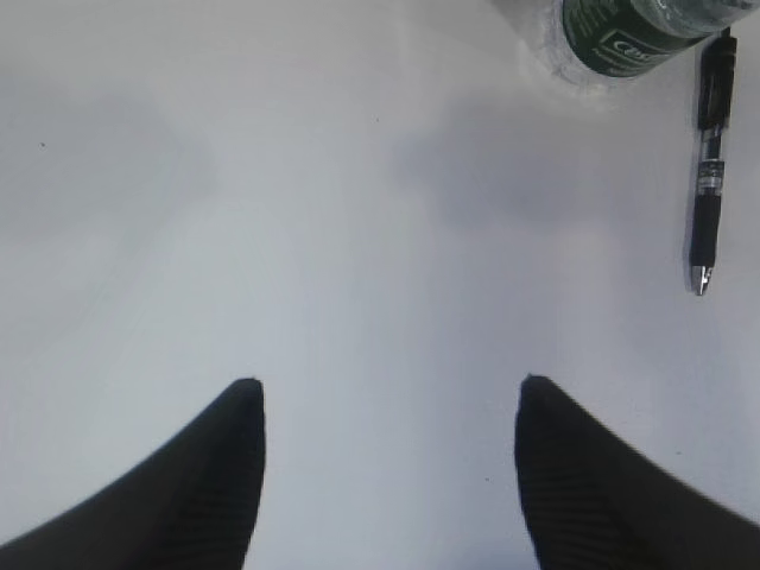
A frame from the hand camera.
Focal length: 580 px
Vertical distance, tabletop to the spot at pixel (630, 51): 5.5 centimetres
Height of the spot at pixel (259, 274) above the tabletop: 0.0 centimetres
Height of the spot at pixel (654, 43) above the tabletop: 6.9 centimetres
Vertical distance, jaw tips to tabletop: 18.4 centimetres
